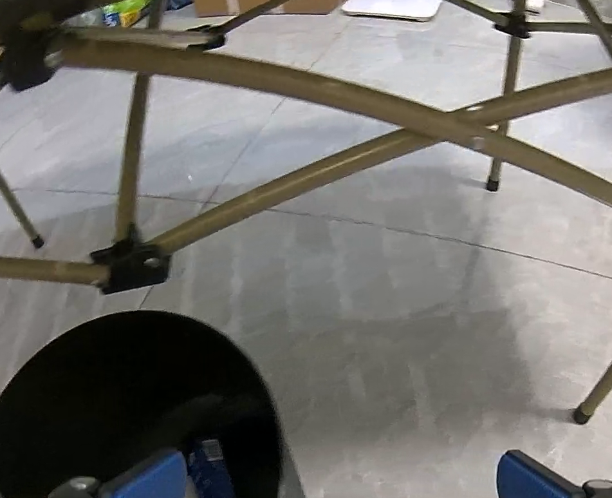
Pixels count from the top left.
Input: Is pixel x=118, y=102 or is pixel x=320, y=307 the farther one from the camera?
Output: pixel x=118, y=102
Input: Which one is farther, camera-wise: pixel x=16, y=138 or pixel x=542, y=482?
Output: pixel x=16, y=138
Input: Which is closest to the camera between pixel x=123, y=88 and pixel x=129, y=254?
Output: pixel x=129, y=254
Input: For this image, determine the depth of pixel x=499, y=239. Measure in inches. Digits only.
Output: 27.1
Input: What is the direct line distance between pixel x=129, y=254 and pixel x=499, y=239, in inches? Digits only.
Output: 22.5
